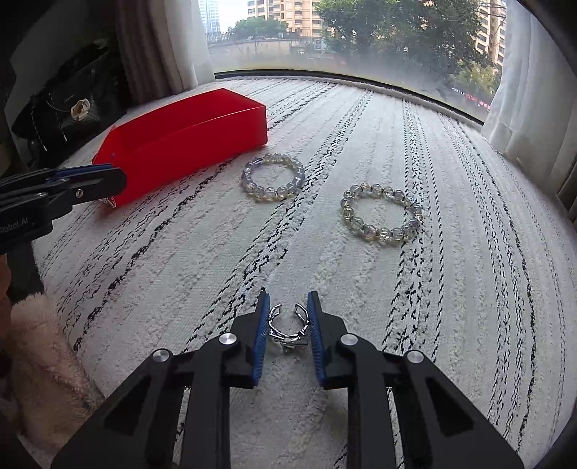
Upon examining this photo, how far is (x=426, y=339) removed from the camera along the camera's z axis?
110 millimetres

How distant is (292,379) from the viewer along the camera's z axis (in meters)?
0.102

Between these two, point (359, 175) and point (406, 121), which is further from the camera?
point (406, 121)

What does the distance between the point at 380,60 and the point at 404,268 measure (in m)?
0.624

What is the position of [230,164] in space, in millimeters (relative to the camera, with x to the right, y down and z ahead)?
(-61, -83, 230)

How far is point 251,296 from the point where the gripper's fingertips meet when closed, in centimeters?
2.3

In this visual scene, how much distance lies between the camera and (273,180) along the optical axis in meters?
0.208

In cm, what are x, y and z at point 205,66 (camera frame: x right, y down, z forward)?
(-28.6, -61.1, 56.3)

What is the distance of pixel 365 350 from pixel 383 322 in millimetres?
62

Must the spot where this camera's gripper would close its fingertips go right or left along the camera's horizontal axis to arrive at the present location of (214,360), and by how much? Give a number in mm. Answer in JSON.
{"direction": "left", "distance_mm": 25}

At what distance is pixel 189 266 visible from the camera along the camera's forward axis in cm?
14.9

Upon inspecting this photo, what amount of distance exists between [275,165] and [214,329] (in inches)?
6.72

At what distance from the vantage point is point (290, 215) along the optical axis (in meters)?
0.179

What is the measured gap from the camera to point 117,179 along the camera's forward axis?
0.111m

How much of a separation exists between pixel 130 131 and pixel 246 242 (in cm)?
30.7

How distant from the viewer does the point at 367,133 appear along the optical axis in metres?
0.284

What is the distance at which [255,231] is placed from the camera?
16.9 centimetres

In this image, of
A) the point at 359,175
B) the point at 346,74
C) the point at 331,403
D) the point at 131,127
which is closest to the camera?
the point at 331,403

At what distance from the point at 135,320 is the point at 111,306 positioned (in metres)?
0.030

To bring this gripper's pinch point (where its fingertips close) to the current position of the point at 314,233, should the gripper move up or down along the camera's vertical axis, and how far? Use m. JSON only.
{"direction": "up", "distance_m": 0.042}

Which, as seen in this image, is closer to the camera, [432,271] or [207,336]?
[207,336]

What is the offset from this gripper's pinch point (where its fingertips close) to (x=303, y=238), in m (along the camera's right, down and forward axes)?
(0.011, -0.038, 0.034)

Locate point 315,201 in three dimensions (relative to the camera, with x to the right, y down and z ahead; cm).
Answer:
(2.4, -3.4, 18.9)

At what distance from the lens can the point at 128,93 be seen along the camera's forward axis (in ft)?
1.733

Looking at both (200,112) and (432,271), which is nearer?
(432,271)

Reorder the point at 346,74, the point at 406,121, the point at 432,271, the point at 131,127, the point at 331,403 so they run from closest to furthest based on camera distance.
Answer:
the point at 331,403, the point at 432,271, the point at 131,127, the point at 406,121, the point at 346,74

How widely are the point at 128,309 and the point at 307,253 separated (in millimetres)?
138
